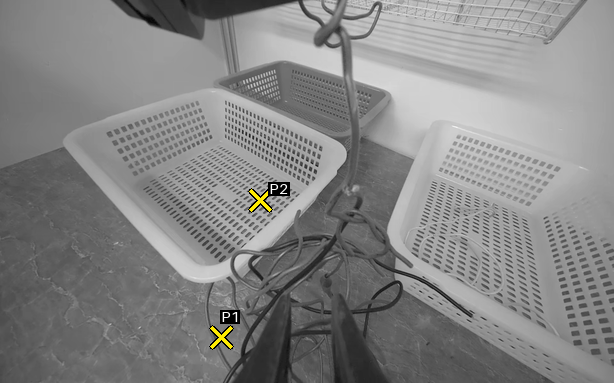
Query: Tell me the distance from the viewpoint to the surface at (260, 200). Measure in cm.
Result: 38.0 cm
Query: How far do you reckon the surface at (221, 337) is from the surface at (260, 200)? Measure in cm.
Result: 19.3 cm
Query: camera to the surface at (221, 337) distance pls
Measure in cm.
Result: 24.1 cm
